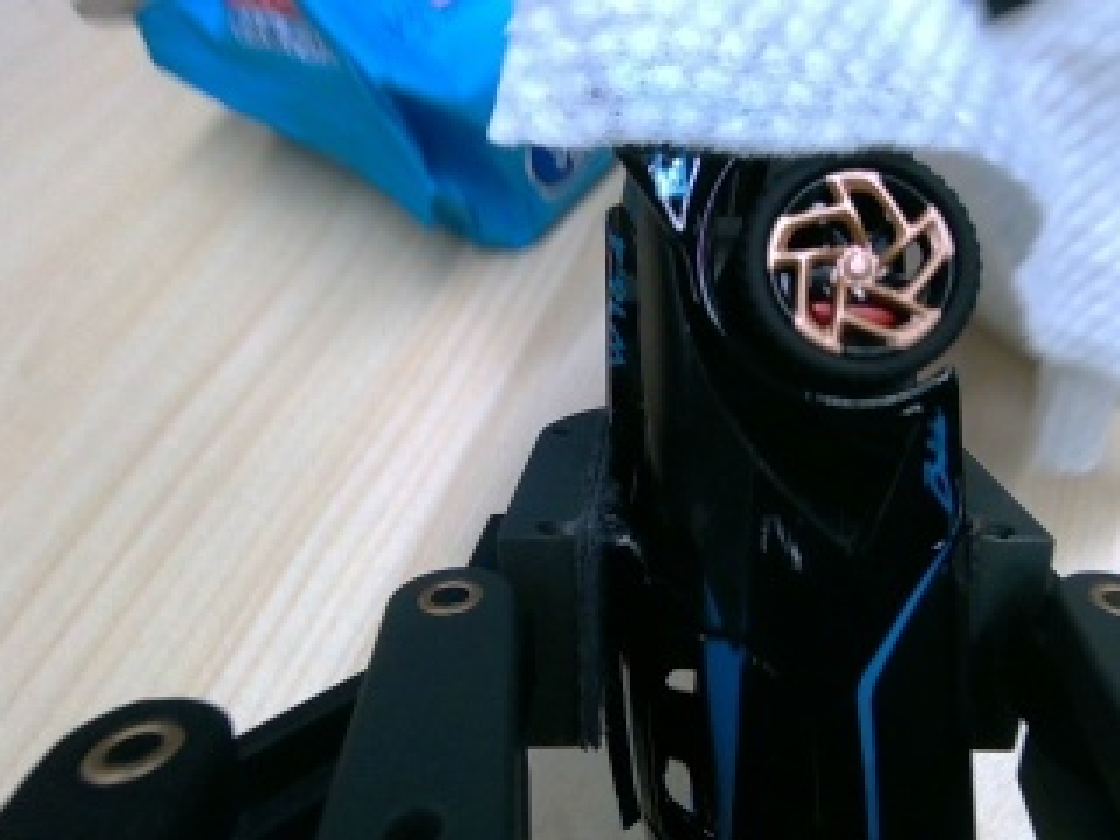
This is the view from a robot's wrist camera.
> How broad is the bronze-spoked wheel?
23mm.
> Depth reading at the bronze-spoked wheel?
70mm.
